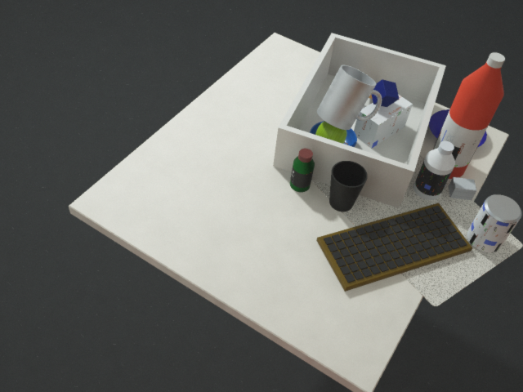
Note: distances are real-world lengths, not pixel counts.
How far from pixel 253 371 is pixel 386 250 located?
943mm

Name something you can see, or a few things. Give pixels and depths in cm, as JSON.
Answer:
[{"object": "bottle", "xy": [435, 171], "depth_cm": 122.1}]

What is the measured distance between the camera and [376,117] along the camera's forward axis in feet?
4.380

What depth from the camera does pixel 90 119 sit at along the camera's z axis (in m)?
2.659

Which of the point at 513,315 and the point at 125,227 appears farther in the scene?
the point at 513,315

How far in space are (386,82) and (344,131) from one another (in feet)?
0.525

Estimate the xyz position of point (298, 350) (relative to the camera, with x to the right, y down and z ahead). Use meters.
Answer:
(0.067, 0.280, 1.029)

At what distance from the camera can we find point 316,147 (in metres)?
1.226

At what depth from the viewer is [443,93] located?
9.819ft

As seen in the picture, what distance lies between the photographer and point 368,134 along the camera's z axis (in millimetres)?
1361

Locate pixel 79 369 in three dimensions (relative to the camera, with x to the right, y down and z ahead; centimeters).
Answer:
(-60.1, 57.4, 188.3)

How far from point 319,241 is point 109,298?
1.147 meters

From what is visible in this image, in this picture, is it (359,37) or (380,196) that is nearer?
(380,196)

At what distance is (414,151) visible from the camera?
1.211 metres

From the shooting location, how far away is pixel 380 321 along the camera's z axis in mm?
1078

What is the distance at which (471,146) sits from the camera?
1.257 m

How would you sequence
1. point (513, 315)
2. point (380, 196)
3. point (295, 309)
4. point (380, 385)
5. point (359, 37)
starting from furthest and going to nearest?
point (359, 37)
point (513, 315)
point (380, 385)
point (380, 196)
point (295, 309)

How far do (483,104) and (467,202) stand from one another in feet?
0.786
